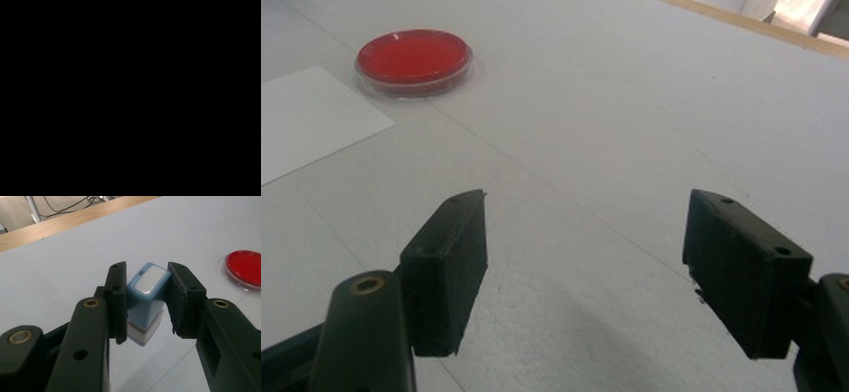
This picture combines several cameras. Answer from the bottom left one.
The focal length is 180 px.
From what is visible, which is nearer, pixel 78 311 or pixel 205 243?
pixel 78 311

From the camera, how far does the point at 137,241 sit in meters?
0.31

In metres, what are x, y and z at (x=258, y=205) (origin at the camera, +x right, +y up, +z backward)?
(0.310, 0.215, -0.418)

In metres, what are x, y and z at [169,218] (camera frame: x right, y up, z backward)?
(0.081, 0.157, -0.366)

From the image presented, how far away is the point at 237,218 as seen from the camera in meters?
0.37

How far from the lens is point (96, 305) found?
7.7cm

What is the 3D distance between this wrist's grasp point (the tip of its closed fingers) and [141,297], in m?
0.01

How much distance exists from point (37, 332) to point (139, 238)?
0.918ft

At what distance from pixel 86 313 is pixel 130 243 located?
0.838ft

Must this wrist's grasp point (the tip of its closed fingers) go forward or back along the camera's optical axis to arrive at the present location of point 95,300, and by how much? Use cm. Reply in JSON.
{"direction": "back", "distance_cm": 2.7}

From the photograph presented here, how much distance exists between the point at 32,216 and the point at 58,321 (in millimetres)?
1824

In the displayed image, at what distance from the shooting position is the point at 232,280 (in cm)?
25.2

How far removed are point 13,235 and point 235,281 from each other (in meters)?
0.40

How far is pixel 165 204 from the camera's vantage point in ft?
1.33

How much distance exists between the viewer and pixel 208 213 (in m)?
0.38

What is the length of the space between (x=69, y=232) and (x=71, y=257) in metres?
0.07

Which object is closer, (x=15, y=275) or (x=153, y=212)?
(x=15, y=275)

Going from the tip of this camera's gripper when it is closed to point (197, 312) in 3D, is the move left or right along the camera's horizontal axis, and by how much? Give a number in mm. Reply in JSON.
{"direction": "right", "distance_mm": 25}

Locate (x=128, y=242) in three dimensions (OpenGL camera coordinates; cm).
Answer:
(-0.3, 9.0, -30.8)

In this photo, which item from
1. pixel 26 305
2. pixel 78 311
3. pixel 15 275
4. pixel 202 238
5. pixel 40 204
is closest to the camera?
pixel 78 311

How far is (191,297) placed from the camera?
0.08 meters

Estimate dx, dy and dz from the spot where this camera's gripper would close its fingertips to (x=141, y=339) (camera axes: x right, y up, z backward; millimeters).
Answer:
(1, -38, -19)

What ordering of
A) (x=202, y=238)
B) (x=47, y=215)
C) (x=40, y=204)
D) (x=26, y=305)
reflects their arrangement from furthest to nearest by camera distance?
(x=40, y=204) > (x=47, y=215) > (x=202, y=238) > (x=26, y=305)

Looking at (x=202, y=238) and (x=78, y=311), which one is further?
(x=202, y=238)

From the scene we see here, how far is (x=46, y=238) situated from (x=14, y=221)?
1668 mm

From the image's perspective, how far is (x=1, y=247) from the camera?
316mm

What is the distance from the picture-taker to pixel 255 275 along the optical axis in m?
0.24
